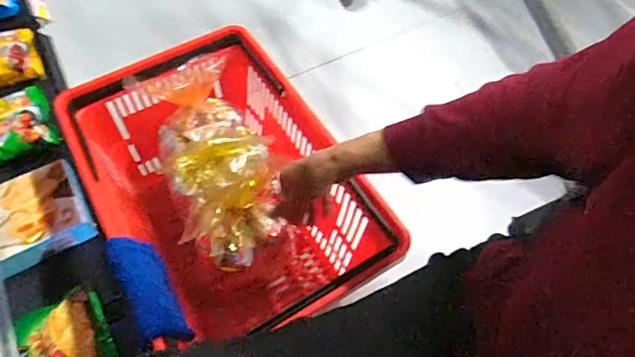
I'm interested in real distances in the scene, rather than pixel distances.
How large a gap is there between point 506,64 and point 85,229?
3.093 ft

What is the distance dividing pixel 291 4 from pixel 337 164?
747mm

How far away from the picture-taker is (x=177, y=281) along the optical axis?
2.567 feet

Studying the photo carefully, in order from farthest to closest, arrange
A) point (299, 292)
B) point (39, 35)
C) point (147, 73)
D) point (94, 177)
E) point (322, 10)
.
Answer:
point (322, 10) > point (39, 35) > point (299, 292) > point (147, 73) > point (94, 177)

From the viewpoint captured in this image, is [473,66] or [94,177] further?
[473,66]

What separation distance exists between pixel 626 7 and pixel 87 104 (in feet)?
4.07

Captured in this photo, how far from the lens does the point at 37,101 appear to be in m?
0.84

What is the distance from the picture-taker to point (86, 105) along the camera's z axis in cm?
71.8

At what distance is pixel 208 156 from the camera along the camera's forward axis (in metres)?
0.68

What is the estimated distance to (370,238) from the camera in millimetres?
667

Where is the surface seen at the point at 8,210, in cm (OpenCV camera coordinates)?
(-48.6, 5.0, 72.5)

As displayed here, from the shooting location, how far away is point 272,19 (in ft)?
3.77

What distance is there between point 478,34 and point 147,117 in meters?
0.78

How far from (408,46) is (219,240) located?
2.254 ft

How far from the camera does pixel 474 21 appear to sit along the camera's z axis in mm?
1132

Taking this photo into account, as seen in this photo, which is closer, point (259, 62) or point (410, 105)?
point (259, 62)

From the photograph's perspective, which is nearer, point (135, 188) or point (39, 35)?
point (135, 188)

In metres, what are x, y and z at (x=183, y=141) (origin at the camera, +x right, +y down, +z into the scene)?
(-0.222, -0.062, 0.772)

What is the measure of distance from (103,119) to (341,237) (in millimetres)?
429

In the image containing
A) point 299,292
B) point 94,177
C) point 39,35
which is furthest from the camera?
point 39,35

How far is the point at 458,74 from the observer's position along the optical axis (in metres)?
1.10

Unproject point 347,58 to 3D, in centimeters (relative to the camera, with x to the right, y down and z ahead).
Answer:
(6.9, -27.3, 107.0)

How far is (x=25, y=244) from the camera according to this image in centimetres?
69.6
